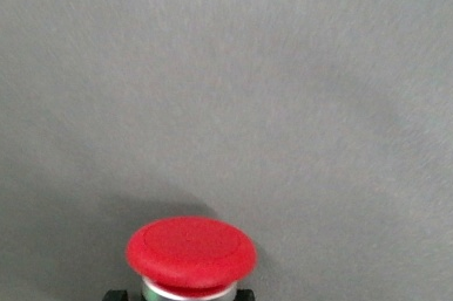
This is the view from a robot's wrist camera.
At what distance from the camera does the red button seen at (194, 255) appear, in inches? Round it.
Roughly 5 in

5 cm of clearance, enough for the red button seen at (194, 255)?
Yes

